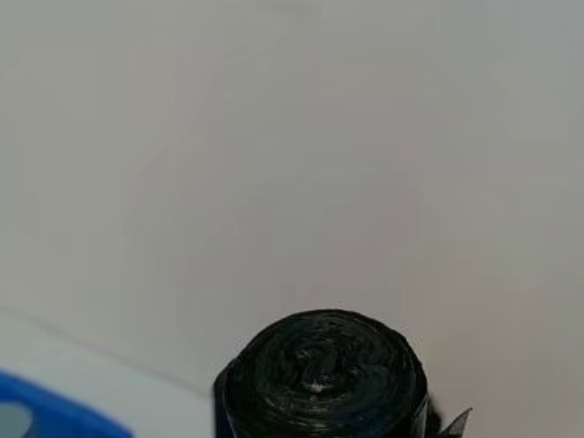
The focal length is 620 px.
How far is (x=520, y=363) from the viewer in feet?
1.318

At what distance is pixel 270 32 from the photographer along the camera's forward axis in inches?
16.30

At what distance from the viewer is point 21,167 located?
1.968 ft

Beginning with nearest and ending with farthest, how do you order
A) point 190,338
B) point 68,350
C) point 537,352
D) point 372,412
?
point 372,412
point 537,352
point 190,338
point 68,350

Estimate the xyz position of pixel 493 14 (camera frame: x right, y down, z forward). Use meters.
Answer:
(0.112, -0.114, 0.337)

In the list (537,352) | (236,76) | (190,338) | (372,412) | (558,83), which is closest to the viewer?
(372,412)

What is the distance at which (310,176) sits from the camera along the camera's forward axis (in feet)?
1.430

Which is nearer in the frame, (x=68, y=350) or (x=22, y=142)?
(x=22, y=142)

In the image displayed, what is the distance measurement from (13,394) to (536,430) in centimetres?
38.1

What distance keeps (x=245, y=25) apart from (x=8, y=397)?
13.02 inches

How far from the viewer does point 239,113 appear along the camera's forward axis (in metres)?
0.449

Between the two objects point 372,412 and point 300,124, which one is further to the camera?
point 300,124

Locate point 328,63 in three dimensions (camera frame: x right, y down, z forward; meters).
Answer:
(0.024, -0.101, 0.399)

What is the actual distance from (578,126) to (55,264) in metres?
0.497

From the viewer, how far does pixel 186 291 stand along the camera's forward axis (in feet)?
1.774

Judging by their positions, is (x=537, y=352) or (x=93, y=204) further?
(x=93, y=204)

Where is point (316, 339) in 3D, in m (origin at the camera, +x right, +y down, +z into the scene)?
(0.005, 0.026, 0.131)

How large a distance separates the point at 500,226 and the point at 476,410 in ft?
0.464

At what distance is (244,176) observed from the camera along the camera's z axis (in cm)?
46.7

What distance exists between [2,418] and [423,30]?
14.63 inches

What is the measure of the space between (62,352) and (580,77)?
533mm

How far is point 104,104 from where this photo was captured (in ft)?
1.694

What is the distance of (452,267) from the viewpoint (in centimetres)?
40.3
